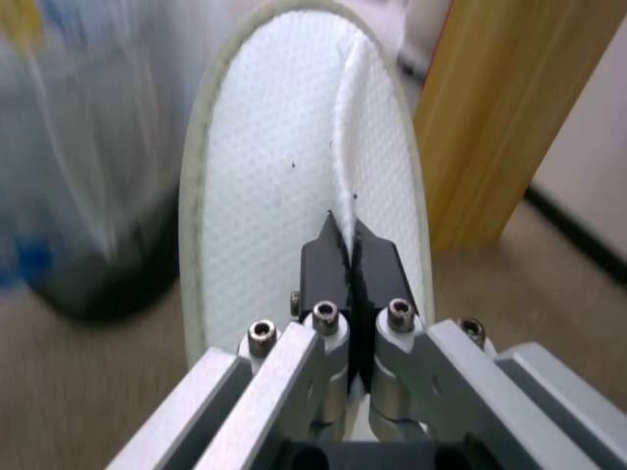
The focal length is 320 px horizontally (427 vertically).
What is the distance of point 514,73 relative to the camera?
49.3 centimetres

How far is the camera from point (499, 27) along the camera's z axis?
0.431 meters

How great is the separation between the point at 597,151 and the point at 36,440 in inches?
43.95

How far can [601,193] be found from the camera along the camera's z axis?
785 mm

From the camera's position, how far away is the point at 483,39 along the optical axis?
1.411ft

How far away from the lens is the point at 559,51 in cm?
51.0

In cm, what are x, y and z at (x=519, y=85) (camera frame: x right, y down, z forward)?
(33.3, -18.1, 51.2)

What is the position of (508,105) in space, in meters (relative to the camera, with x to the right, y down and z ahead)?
(0.323, -0.161, 0.526)

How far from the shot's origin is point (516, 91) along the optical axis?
0.518m

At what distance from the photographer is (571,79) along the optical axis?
1.848ft

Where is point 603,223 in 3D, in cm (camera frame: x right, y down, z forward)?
(71.9, -1.9, 78.6)

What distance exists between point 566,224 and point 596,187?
94 millimetres

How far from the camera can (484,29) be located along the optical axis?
0.421m

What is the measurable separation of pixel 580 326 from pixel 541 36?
0.405 metres

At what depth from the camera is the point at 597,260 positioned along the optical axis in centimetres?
77.7
